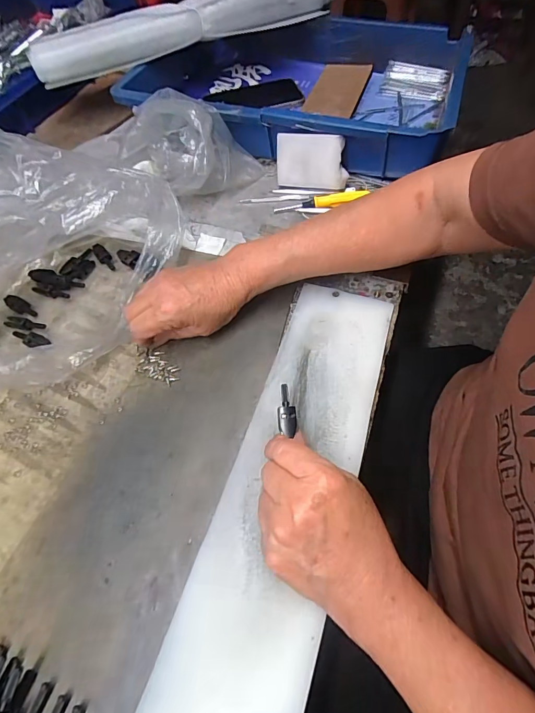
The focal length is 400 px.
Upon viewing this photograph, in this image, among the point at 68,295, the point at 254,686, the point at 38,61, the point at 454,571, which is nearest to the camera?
the point at 254,686

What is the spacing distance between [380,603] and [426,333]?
0.930m

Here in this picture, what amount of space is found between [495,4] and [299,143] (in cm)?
171.8

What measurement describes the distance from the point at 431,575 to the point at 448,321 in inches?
33.81

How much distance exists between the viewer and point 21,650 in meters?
0.304

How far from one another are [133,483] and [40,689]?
0.387 ft

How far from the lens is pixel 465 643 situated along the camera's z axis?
0.230 m

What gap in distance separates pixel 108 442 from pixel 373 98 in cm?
56.4

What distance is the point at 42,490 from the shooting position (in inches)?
13.77

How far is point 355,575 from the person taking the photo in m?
0.249

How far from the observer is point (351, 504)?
0.252 metres

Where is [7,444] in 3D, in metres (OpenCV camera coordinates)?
(-0.207, 0.065, 0.370)

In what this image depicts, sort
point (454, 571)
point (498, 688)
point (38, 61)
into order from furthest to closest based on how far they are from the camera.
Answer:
point (38, 61) > point (454, 571) > point (498, 688)

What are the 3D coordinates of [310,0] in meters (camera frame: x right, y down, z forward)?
(0.063, -0.523, 0.509)

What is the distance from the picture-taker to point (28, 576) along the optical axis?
1.063 feet

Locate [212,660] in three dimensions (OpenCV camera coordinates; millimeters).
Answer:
(-29, 180, 276)

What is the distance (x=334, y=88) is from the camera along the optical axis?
547mm

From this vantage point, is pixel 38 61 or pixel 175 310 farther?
pixel 38 61

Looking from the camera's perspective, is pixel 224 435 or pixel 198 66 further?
pixel 198 66

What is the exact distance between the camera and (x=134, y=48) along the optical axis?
49.2 centimetres

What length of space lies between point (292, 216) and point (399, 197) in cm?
17.9

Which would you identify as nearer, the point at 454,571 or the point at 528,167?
the point at 528,167

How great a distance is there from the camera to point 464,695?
8.57 inches
